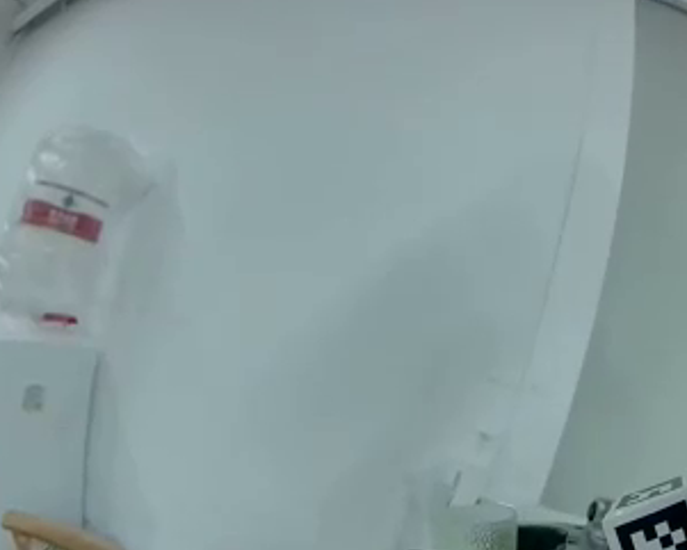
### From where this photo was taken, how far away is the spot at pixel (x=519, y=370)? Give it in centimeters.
51.3 centimeters

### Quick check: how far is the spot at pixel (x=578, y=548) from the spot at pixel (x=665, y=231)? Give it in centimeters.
82.4 centimeters

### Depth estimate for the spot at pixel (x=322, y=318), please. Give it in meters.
0.657 meters

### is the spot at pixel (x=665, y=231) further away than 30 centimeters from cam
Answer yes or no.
yes

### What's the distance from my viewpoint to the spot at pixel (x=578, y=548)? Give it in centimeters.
15.2 centimeters

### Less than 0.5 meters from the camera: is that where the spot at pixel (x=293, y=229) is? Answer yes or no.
no

